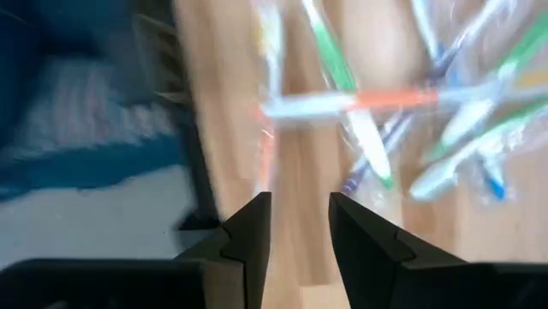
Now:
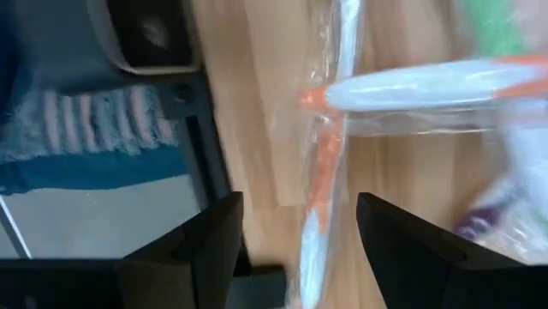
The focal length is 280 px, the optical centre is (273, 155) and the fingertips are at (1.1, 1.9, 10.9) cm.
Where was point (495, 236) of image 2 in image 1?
[360, 190]
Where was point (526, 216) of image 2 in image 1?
[371, 177]
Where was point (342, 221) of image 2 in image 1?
[279, 187]
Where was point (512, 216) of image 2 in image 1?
[366, 177]
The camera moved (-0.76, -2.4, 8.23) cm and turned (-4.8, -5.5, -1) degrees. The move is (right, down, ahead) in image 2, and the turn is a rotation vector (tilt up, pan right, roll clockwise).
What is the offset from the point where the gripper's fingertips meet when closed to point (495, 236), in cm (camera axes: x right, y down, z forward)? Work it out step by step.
Same point in image 1: (360, 190)
Lens distortion: small
Without the rotation = (360, 190) rotated by (4.8, 5.5, 1) degrees = (389, 169)
Shift in x = 389 - 495 = -106 px
Pixels from centre = 389 - 273 = 116 px
Depth = (focal length * move right - pixels from centre * move ahead) / shift = (280 * (-0.76) - 116 * 8.23) / (-106) = (-212.8 - 954.68) / (-106) = -1167.48 / (-106) = 11.0 cm
Right of the camera = (x - centre x) * depth / focal length = (495 - 273) * 11.0 / 280 = 8.7 cm
Down from the camera = (y - centre y) * depth / focal length = (236 - 155) * 11.0 / 280 = 3.2 cm
From the fingertips = (right, down, depth) - fingertips = (8.7, 3.2, 11.0) - (1.1, 1.9, 10.9) = (7.6, 1.3, 0.1) cm
Between the fingers? no
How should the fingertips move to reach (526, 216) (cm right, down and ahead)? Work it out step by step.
Same point in image 1: (371, 177)
Lens distortion: small
Without the rotation = (371, 177) rotated by (4.8, 5.5, 1) degrees = (402, 156)
Shift in x = 402 - 526 = -124 px
Pixels from centre = 402 - 273 = 129 px
Depth = (focal length * move right - pixels from centre * move ahead) / shift = (280 * (-0.76) - 129 * 8.23) / (-124) = (-212.8 - 1061.67) / (-124) = -1274.47 / (-124) = 10.3 cm
Right of the camera = (x - centre x) * depth / focal length = (526 - 273) * 10.3 / 280 = 9.3 cm
Down from the camera = (y - centre y) * depth / focal length = (216 - 155) * 10.3 / 280 = 2.2 cm
From the fingertips = (right, down, depth) - fingertips = (9.3, 2.2, 10.3) - (1.1, 1.9, 10.9) = (8.2, 0.3, -0.6) cm
Between the fingers? no
